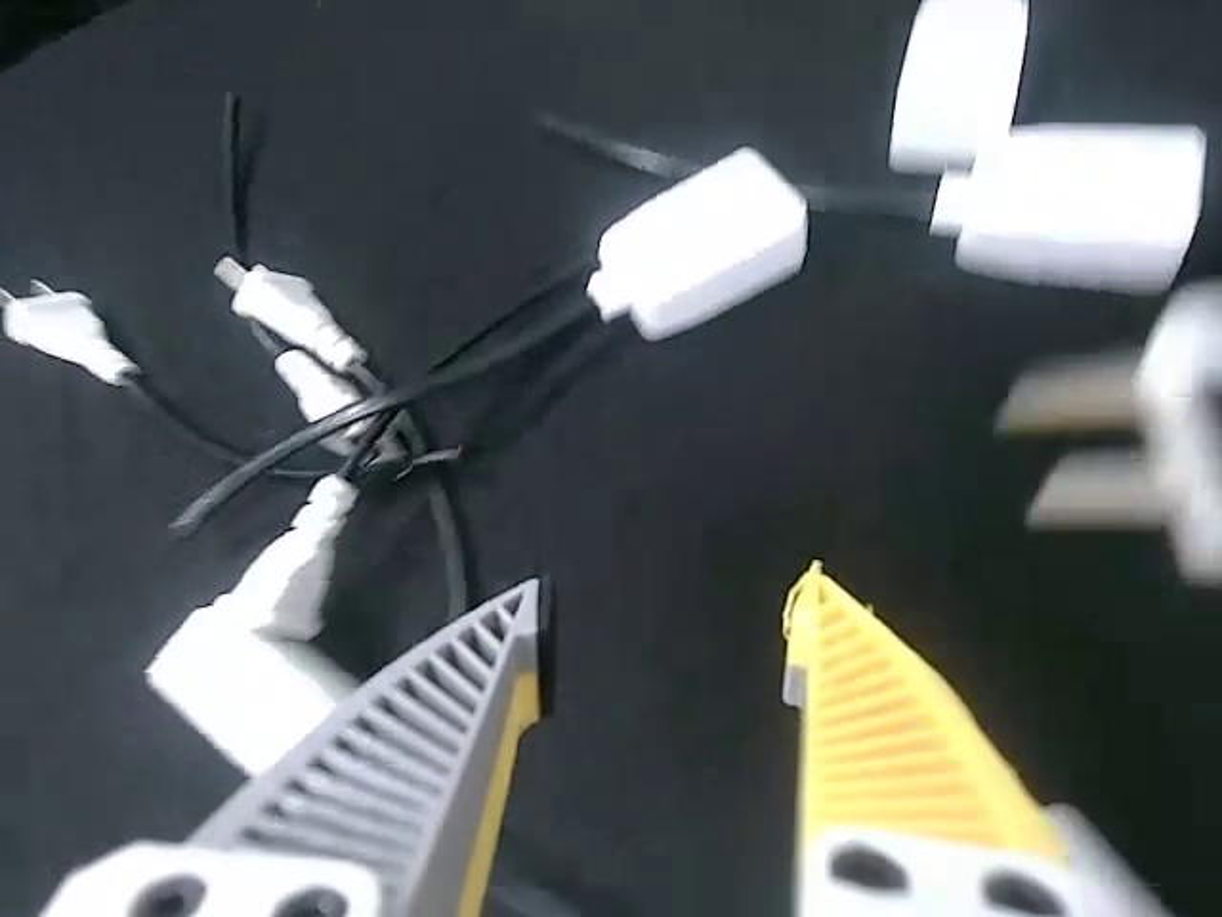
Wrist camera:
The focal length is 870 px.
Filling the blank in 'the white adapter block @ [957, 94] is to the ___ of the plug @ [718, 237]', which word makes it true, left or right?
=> Right.
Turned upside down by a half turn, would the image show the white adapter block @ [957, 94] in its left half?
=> Yes.
